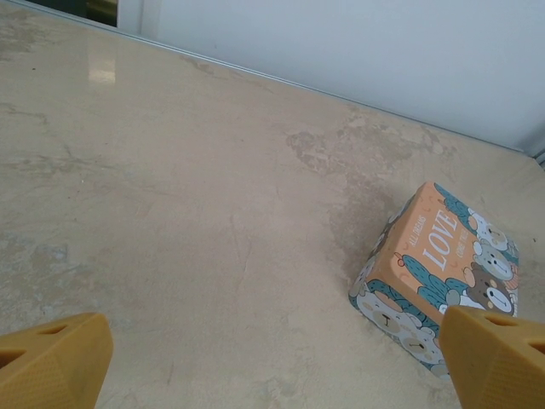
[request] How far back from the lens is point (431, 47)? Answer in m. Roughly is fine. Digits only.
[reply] 0.63
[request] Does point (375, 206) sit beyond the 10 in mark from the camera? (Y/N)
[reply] Y
